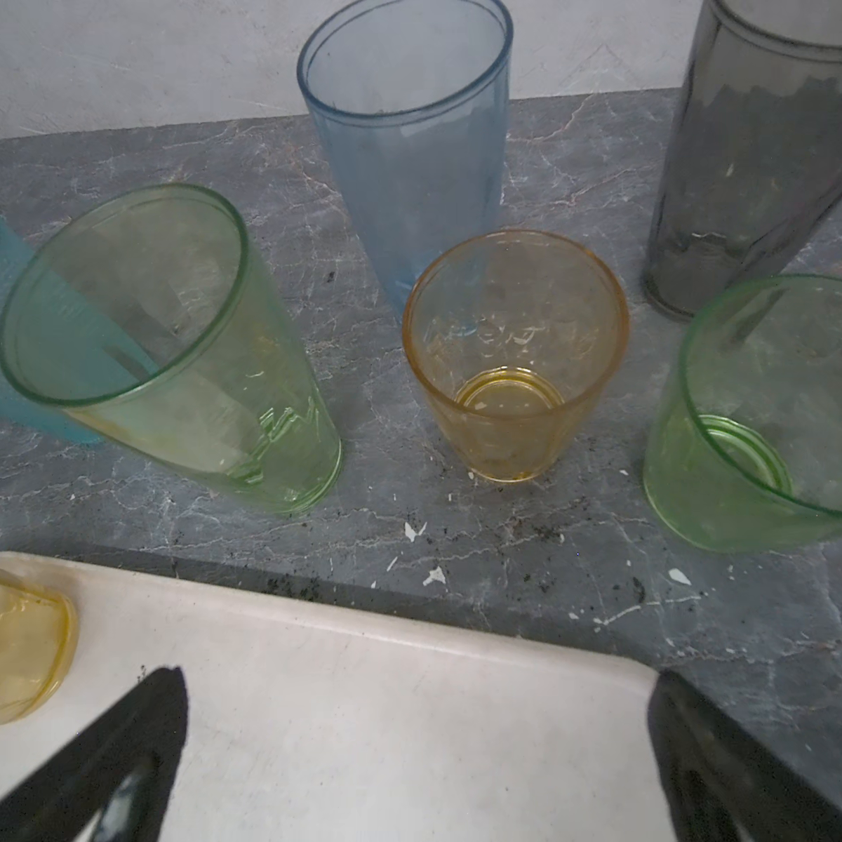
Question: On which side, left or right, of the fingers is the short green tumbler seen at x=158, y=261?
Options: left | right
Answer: left

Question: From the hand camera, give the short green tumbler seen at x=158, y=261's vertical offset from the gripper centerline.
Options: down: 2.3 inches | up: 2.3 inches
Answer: up: 2.3 inches

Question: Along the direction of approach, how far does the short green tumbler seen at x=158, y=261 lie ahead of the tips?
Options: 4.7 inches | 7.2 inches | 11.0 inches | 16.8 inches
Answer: 4.7 inches

